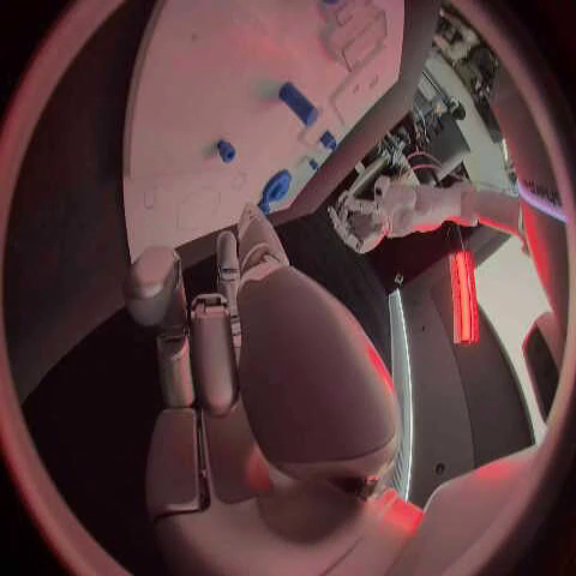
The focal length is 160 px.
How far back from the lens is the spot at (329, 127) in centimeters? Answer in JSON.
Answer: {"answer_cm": 22}
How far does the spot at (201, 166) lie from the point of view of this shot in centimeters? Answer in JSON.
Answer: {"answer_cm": 13}
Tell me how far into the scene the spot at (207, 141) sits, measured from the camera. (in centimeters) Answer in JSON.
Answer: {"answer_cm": 11}
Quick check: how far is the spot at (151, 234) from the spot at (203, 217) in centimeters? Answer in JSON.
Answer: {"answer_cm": 7}
